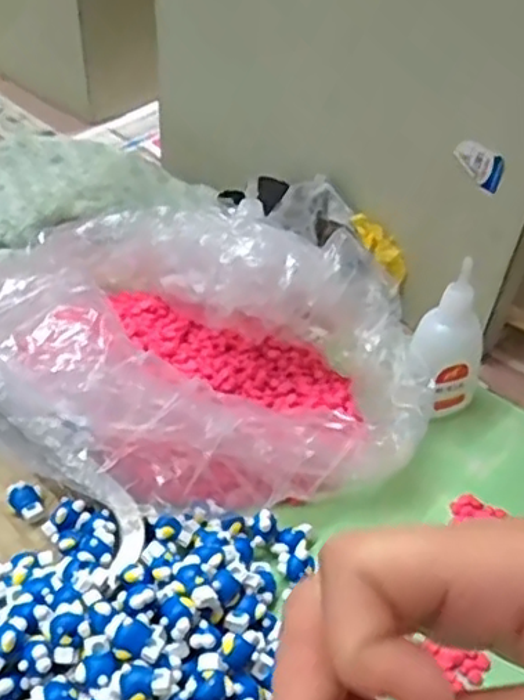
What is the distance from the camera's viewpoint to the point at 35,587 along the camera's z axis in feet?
1.016

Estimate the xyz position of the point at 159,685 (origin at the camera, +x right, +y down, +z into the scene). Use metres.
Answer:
(-0.037, 0.122, 0.271)

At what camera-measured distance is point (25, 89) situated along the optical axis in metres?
0.692

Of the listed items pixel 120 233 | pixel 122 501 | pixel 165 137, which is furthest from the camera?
pixel 165 137

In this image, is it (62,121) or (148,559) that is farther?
(62,121)

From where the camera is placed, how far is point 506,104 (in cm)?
41.5

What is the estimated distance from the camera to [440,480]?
0.390m

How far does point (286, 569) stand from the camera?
34.6 cm

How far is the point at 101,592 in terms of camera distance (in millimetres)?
310

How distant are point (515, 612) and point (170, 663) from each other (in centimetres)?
17.1

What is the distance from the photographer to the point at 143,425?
0.344m

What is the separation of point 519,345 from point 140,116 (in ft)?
1.160

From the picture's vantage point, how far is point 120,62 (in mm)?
623

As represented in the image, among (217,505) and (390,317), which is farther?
(390,317)

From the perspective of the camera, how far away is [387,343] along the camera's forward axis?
1.347 feet

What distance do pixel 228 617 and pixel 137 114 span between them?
1.466 ft

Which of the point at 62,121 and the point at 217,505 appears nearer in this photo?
the point at 217,505

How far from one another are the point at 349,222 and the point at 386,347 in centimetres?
9.4

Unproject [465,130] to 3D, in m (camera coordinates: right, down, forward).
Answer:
(0.115, -0.124, 0.447)

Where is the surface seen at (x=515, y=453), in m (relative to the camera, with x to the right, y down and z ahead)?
(0.136, 0.056, 0.411)

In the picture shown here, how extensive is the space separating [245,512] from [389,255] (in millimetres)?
188

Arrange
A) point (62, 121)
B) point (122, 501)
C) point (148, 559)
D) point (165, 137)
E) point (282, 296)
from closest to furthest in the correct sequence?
point (148, 559) < point (122, 501) < point (282, 296) < point (165, 137) < point (62, 121)

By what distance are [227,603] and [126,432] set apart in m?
0.089
